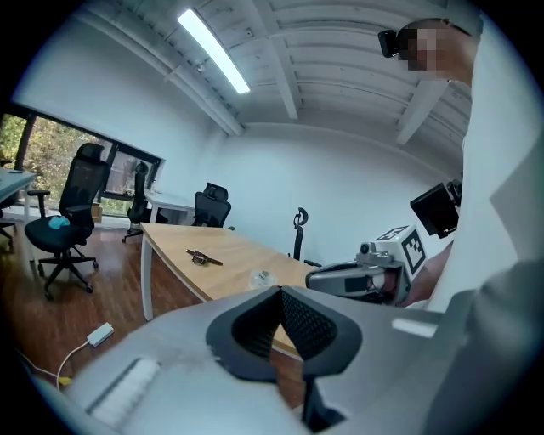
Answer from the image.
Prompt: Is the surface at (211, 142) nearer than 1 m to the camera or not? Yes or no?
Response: No

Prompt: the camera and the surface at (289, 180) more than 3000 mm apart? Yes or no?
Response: No

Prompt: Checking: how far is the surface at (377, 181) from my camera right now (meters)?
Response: 1.51

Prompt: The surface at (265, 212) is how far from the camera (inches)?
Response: 78

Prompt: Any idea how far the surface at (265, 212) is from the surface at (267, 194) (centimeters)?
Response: 29

